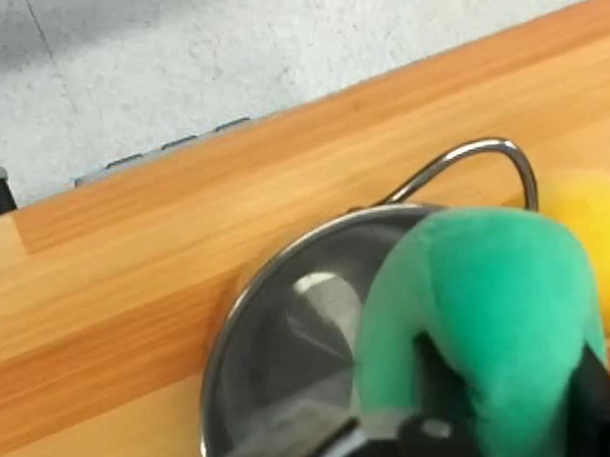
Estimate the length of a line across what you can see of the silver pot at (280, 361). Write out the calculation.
True size ≈ 14.1 cm
Edge pixels: (202, 451), (488, 139)
Apparent size = sqrt((488 - 202)^2 + (451 - 139)^2) = 423 px
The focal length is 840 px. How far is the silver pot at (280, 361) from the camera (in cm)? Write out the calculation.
Depth = focal length * true size / apparent size = 840 * 14.1 / 423 = 28.0 cm
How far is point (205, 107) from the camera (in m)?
0.832
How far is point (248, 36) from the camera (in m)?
0.831
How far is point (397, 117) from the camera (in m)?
0.315
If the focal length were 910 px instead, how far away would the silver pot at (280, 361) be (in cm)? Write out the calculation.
Depth = focal length * true size / apparent size = 910 * 14.1 / 423 = 30.3 cm
